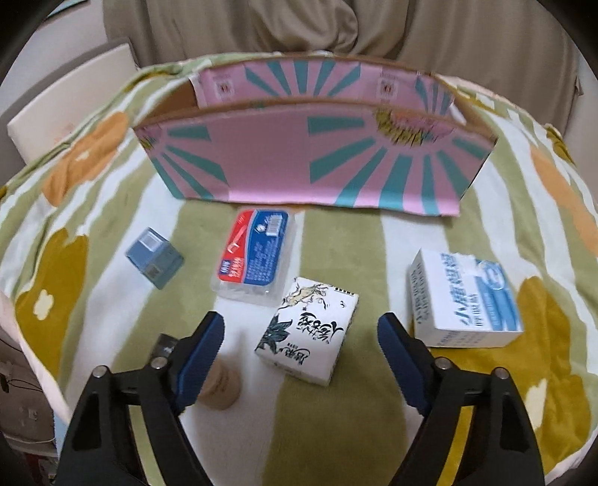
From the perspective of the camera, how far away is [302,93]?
255mm

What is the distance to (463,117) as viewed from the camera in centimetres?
14.8

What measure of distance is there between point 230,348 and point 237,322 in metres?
0.02

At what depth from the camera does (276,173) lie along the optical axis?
18.7cm

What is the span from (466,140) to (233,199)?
0.21 metres

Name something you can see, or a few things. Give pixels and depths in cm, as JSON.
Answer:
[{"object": "white ink-print box", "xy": [308, 338], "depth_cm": 13.0}, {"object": "small blue box", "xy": [154, 258], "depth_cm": 16.4}, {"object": "tan disc", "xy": [220, 387], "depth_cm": 11.3}]

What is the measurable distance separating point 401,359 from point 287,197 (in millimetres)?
166

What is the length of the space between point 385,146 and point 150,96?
1.959ft

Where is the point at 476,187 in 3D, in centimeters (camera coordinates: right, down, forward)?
(22.6, -8.6, 22.0)

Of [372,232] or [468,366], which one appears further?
[372,232]

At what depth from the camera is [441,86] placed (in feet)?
0.57

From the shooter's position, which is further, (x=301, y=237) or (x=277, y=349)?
(x=301, y=237)

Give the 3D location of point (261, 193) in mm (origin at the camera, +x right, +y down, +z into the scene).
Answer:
(-36, -58, 207)

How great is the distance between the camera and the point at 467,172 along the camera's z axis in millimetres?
149

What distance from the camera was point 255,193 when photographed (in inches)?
8.18

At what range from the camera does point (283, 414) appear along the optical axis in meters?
0.11

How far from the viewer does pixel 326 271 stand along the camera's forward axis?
0.585 ft

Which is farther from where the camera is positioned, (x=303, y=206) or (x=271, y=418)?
(x=303, y=206)
